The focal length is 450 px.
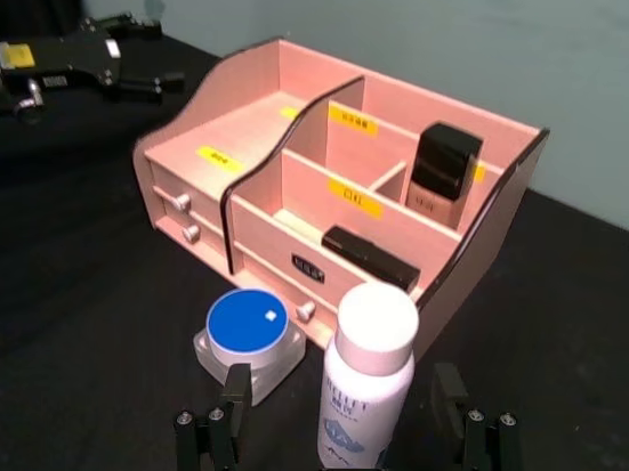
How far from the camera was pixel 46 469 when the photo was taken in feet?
0.91

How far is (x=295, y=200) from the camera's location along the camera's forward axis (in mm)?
380

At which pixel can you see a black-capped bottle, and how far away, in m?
(444, 168), 0.304 m

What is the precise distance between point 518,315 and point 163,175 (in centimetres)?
32.4

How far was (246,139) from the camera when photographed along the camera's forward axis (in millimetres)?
412

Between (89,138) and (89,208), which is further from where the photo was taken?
(89,138)

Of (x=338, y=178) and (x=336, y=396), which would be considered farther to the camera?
(x=338, y=178)

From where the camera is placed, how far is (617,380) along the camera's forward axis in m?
0.33

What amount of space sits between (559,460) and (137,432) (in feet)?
0.90

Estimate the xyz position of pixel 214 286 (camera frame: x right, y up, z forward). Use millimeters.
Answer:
(-86, -44, 386)

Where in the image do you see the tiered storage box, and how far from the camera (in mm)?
[244, 134], 419 mm

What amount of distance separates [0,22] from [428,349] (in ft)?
3.47

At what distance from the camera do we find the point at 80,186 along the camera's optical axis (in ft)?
1.59

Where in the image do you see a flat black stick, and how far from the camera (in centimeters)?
[369, 257], 33.1 centimeters

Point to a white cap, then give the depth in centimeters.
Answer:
[378,318], 19.5 centimeters

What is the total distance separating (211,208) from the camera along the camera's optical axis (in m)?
0.36

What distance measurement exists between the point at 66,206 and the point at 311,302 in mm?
287

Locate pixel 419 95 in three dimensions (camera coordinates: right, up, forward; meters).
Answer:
(0.089, 0.119, 0.380)

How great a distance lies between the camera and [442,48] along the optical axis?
0.51 meters

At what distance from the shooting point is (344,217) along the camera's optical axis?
349 millimetres

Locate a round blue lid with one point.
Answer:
(248, 330)

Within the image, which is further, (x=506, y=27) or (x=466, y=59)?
(x=466, y=59)
